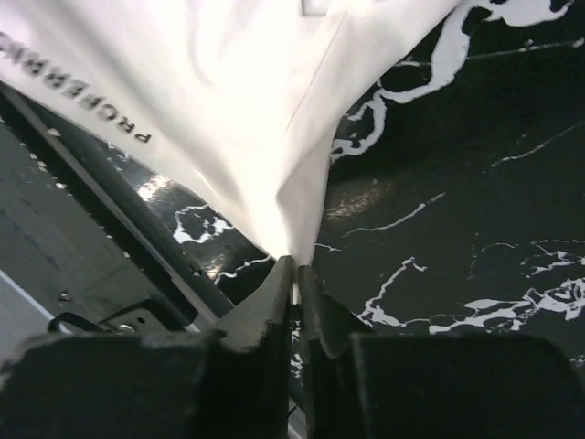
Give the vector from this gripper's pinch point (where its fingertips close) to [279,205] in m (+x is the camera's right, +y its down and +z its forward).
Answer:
(-0.005, -0.026, -0.009)

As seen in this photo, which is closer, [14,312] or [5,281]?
[5,281]

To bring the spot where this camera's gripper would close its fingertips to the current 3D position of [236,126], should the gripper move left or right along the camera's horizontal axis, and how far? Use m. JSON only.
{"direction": "left", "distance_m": 0.026}

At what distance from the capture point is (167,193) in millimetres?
202

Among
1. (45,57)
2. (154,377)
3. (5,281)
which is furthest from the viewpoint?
(5,281)

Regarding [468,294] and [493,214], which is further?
[468,294]

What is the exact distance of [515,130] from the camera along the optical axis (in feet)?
0.47

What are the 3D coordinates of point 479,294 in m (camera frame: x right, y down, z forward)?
(0.097, 0.038, 0.188)

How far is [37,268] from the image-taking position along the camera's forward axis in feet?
0.86

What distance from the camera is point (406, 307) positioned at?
0.670 ft

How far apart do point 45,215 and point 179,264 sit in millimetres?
91

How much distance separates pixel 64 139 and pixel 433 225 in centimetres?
21.8

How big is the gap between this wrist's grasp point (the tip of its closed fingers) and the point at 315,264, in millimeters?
56

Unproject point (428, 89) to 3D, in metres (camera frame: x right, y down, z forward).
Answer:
(0.053, -0.053, 0.142)

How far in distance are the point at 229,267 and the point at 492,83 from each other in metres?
0.17

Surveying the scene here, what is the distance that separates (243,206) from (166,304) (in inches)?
4.42

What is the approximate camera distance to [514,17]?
0.405 feet

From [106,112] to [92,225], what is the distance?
0.08 m

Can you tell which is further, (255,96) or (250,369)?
(255,96)

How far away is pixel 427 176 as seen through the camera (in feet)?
0.53

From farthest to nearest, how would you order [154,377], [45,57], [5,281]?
[5,281]
[45,57]
[154,377]

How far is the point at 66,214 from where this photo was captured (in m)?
0.23

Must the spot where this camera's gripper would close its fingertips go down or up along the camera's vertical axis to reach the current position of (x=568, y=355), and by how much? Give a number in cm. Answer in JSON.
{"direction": "down", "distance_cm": 5.3}

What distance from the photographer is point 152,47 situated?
6.22 inches

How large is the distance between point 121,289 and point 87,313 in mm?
48

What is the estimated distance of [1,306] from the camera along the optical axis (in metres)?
0.30

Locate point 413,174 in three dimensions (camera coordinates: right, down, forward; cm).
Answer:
(5.3, -2.2, 16.2)
